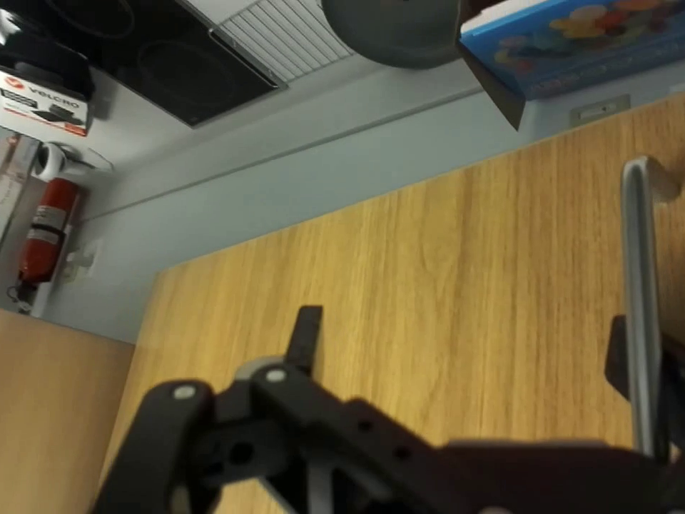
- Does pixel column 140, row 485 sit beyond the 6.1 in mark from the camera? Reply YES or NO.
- NO
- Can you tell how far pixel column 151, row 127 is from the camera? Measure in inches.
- roughly 48.9 in
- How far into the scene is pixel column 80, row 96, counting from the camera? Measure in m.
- roughly 1.050 m
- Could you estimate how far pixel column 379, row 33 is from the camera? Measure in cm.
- roughly 81.8 cm
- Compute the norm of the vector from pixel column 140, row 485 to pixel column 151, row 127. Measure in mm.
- roughly 1276 mm
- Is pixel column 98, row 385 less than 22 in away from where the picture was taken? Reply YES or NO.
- YES
